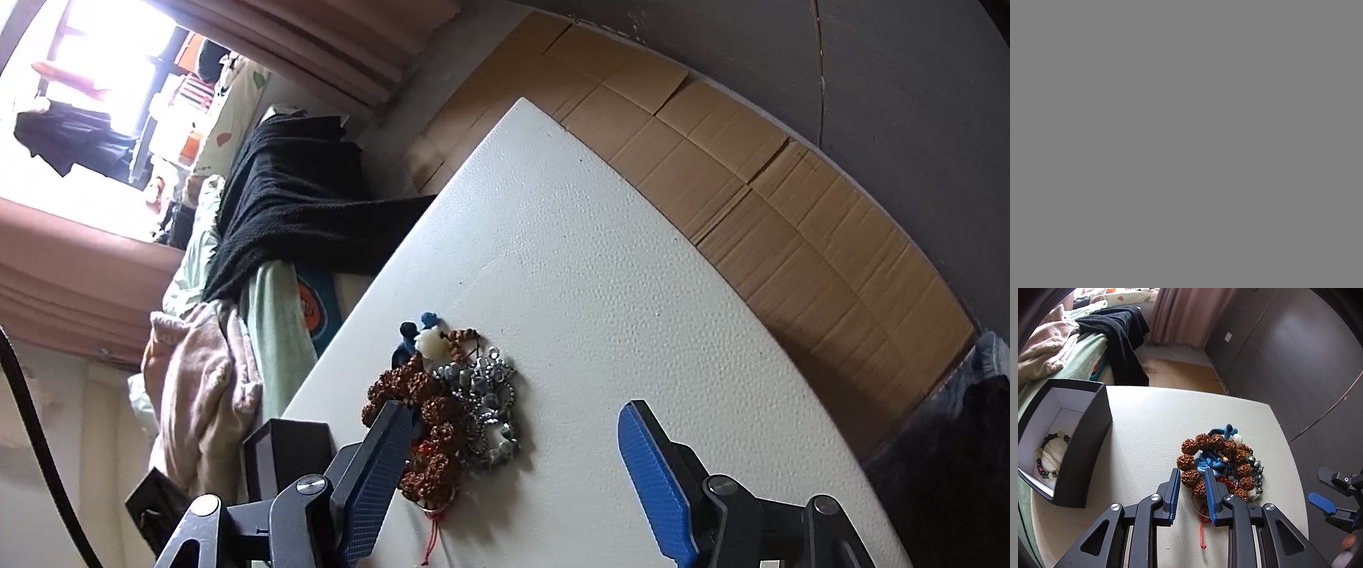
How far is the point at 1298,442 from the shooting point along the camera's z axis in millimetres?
457

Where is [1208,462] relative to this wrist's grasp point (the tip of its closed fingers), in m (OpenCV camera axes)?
(0.018, -0.008, 0.009)

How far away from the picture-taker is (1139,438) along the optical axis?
0.147 metres

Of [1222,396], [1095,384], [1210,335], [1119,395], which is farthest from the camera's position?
[1210,335]

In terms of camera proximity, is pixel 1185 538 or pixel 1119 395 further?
pixel 1119 395

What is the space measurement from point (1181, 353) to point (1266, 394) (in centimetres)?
97.0

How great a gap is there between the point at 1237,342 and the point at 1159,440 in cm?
107.2

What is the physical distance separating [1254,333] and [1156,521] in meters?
1.049

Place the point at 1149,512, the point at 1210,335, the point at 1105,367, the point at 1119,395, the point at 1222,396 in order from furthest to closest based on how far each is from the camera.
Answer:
the point at 1210,335 → the point at 1105,367 → the point at 1222,396 → the point at 1119,395 → the point at 1149,512

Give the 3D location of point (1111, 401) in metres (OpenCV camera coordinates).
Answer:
(-0.114, -0.051, 0.158)

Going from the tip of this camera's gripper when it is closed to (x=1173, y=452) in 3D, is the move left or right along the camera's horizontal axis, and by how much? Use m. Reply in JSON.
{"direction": "left", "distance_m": 0.020}

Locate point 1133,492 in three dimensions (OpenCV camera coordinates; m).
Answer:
(-0.058, 0.055, 0.116)

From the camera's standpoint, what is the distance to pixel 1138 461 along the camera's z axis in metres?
0.133

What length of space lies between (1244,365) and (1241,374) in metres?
0.076

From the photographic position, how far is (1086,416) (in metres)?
0.081

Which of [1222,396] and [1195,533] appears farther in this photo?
[1222,396]

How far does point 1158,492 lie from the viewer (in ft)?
0.280

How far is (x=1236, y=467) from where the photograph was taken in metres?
0.146

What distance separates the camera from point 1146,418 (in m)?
0.162

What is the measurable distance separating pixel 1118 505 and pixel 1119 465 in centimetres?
6.7

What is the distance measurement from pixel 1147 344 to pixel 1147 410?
4.579 feet

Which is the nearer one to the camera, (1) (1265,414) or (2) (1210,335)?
(1) (1265,414)

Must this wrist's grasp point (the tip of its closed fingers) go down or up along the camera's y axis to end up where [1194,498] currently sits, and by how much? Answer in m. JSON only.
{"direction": "down", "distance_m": 0.025}

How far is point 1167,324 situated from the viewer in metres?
0.941

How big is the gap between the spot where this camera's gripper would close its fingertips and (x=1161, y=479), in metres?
0.032

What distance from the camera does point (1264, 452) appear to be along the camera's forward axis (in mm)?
194

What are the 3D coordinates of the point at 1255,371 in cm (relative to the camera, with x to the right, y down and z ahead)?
(40.2, -41.0, 68.6)
